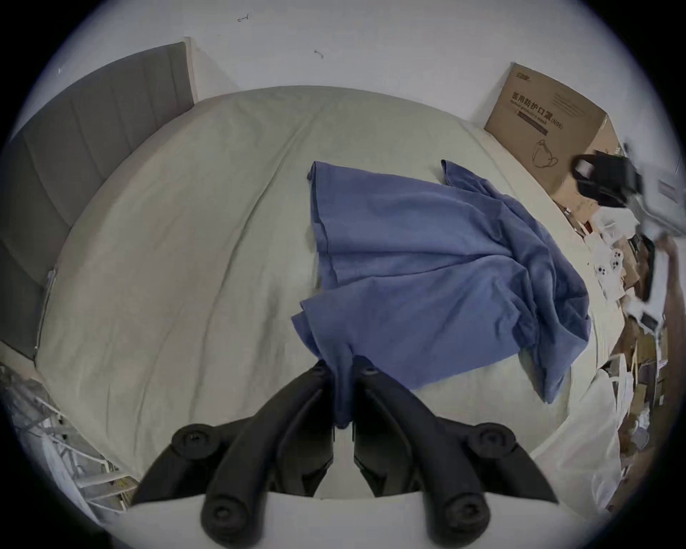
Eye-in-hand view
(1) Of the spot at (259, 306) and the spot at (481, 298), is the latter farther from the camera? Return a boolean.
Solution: True
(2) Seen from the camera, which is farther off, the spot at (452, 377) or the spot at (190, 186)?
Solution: The spot at (190, 186)
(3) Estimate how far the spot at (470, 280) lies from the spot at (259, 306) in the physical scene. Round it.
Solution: ~8 in
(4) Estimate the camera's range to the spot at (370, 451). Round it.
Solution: ~3 in
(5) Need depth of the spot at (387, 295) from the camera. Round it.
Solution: ~7 in
